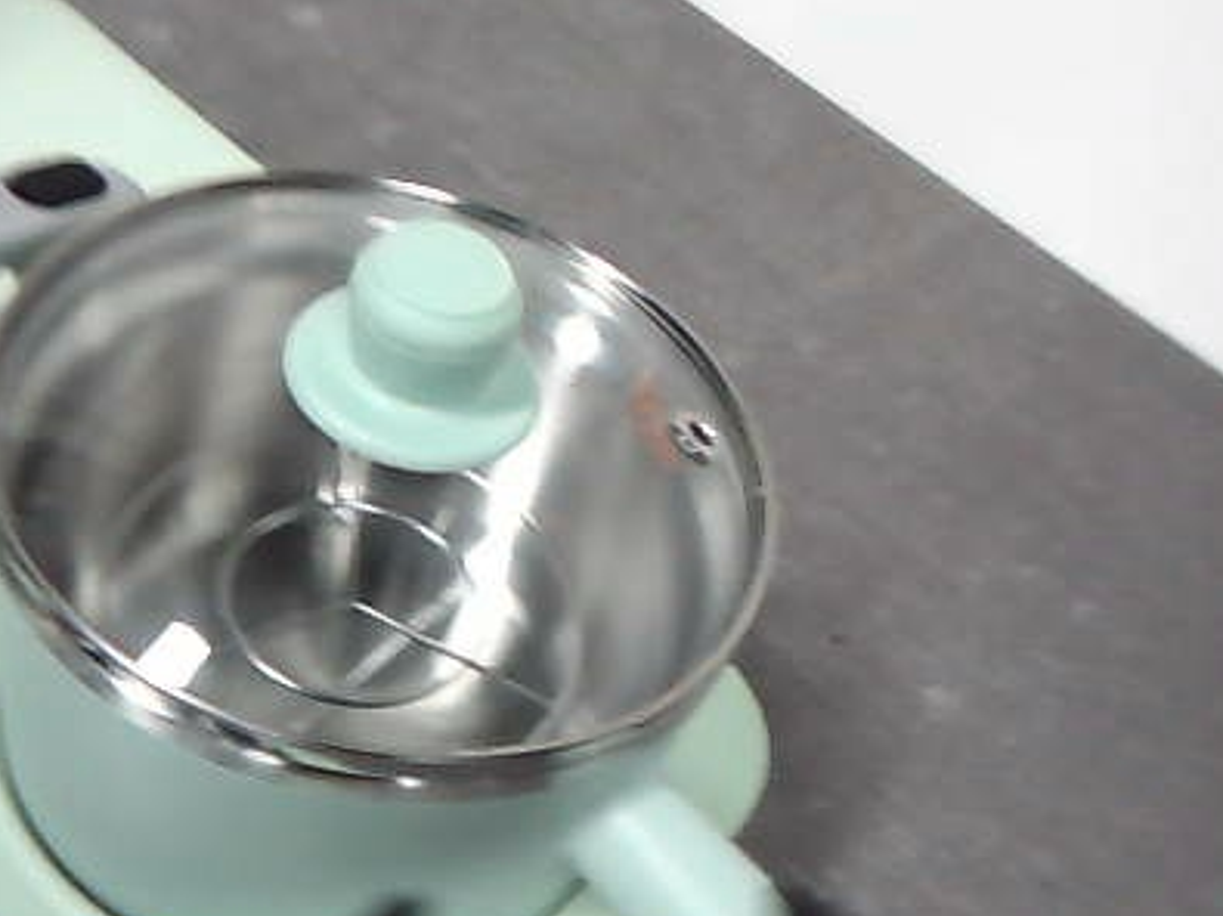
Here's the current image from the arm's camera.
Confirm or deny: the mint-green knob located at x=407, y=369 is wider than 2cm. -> yes
